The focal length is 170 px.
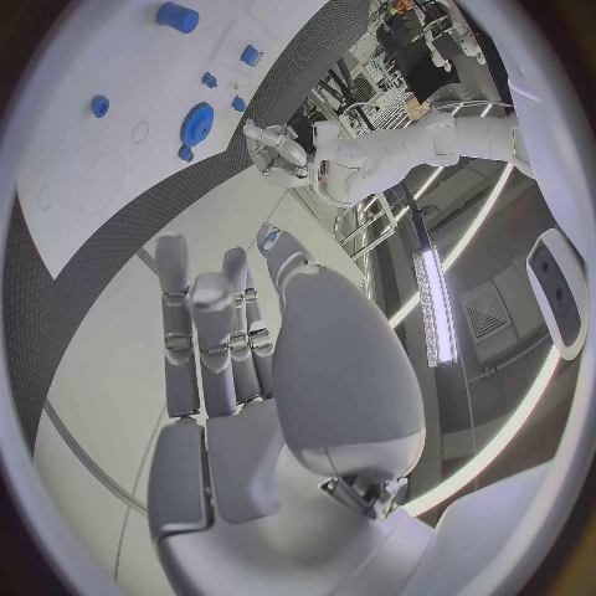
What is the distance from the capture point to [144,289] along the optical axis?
899 millimetres

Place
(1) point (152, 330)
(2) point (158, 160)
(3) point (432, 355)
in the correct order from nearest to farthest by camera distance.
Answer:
(2) point (158, 160) < (3) point (432, 355) < (1) point (152, 330)

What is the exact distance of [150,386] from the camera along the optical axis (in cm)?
94.0

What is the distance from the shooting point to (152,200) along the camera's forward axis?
0.780 ft

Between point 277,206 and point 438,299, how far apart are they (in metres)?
1.310

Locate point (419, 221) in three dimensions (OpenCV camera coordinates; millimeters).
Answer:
(570, -274, 600)

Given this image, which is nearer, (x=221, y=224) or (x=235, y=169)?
(x=235, y=169)

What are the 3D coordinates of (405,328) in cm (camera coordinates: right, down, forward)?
(193.4, 41.5, 247.8)

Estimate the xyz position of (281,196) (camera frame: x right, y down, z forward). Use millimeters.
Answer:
(-94, -731, 1419)

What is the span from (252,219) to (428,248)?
1268 millimetres

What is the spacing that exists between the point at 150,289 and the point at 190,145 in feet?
3.607

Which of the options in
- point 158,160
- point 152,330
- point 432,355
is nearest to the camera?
point 158,160

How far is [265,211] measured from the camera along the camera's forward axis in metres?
1.396

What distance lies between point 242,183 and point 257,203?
0.619ft

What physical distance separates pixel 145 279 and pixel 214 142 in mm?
1048

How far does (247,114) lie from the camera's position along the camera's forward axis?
11.90 inches

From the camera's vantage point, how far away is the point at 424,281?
0.557m

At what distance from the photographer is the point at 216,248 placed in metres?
1.226

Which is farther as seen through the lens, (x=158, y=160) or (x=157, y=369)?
(x=157, y=369)

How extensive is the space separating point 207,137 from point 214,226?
3.428 feet

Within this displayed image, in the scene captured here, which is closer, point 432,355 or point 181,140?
point 181,140

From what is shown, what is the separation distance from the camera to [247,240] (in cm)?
137.6

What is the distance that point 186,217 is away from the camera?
100.5 centimetres
